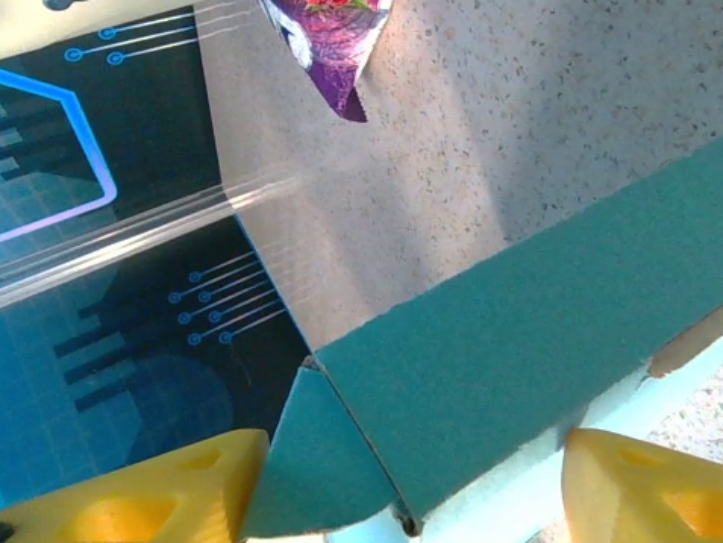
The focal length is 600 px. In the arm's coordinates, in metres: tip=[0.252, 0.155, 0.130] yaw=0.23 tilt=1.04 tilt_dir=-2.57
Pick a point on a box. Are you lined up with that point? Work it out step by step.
Box: at (590, 310)
Where the gripper would land if lowered straight down: (418, 460)
Error right in the image ≈ 0.000 m
Error up in the image ≈ 0.016 m
Image right, in the arm's axes = (cos(yaw), sin(yaw)) = (cos(0.23), sin(0.23)) = (0.974, 0.228)
Image up, in the arm's axes = (-sin(yaw), cos(yaw)) = (-0.228, 0.974)
Move = error right * image right + error up * image up = 0.000 * (0.974, 0.228) + 0.016 * (-0.228, 0.974) = (-0.004, 0.016) m
Goal = tip + move = (0.252, 0.155) + (-0.004, 0.016) = (0.248, 0.171) m
Distance to move = sqrt((-0.004)^2 + 0.016^2) = 0.016 m
Lined up (within 0.02 m)? 0.016 < 0.02, so yes
